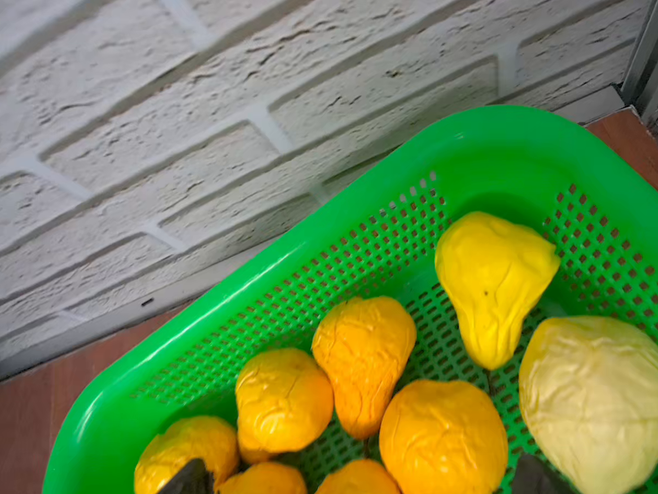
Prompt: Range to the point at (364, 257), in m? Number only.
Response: 0.244

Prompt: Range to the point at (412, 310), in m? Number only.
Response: 0.270

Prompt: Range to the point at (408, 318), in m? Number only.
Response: 0.231

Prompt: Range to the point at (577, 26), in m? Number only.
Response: 0.236

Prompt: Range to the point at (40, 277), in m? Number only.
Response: 0.357

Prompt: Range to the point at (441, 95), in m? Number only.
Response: 0.263

